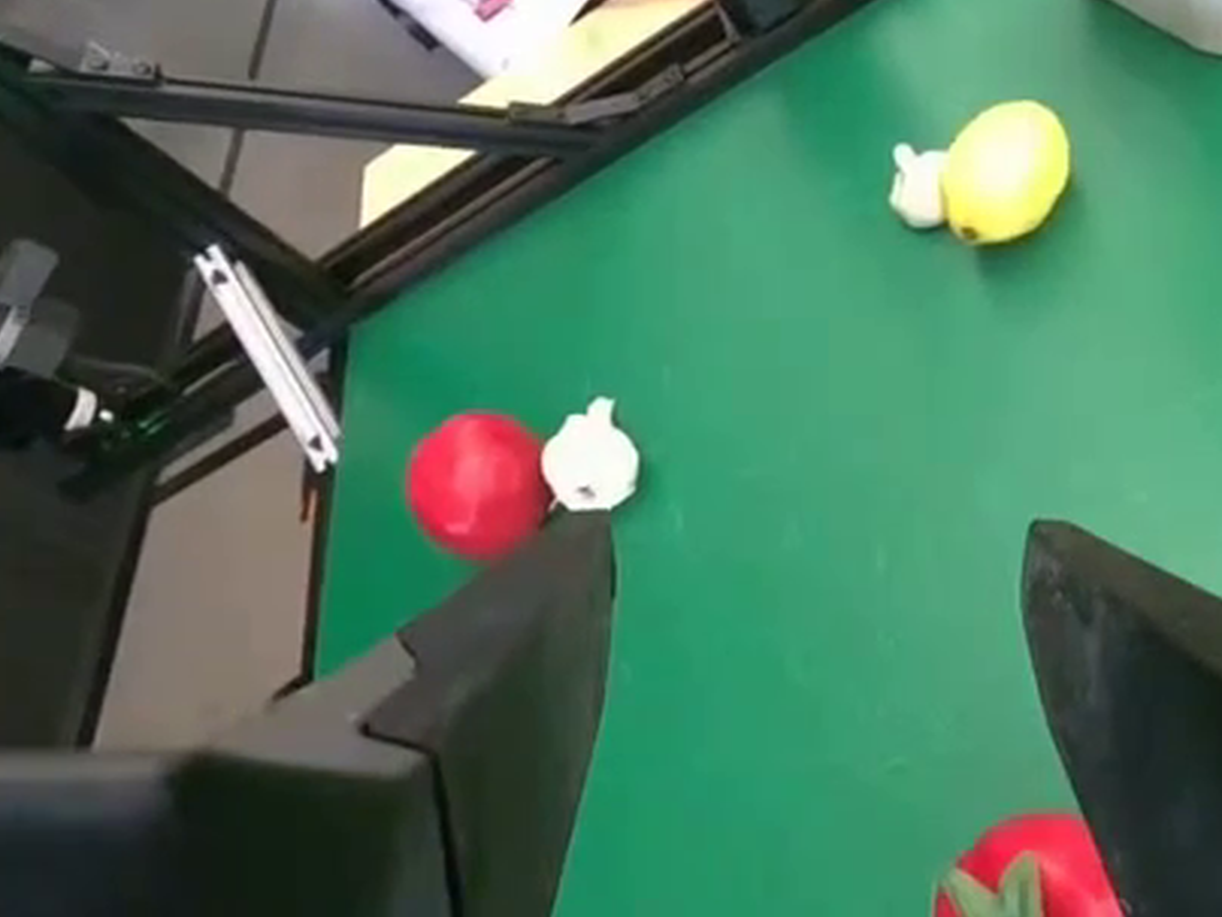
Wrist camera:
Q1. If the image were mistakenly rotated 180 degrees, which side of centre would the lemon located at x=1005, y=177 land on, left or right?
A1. Left.

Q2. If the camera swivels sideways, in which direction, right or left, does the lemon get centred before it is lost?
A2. Right.

